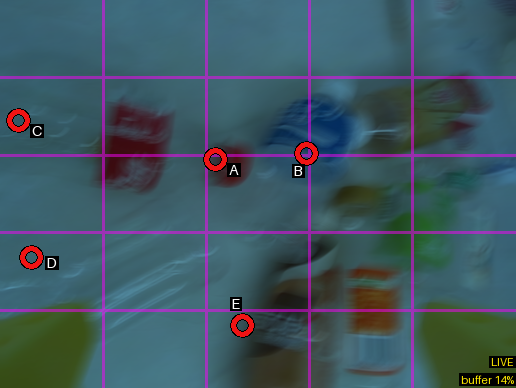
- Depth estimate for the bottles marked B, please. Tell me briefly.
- The camera is 9.3 inches from the bottles marked B.
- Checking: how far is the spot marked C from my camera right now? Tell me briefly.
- The spot marked C sits about 6.6 inches away.
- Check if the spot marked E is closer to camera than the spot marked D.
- No
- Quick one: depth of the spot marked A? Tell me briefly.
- Roughly 8.8 inches from the viewpoint.
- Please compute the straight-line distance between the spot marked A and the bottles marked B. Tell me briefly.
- About 2.6 inches, straight-line.
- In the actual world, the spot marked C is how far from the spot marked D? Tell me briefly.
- It's about 3.3 inches.
